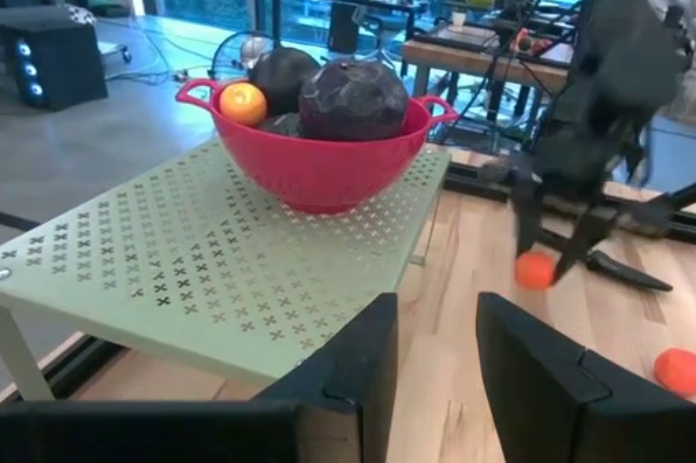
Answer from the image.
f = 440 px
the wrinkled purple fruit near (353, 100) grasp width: 65 millimeters
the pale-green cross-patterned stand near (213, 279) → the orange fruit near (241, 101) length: 116 millimeters
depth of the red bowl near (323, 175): 266 millimeters
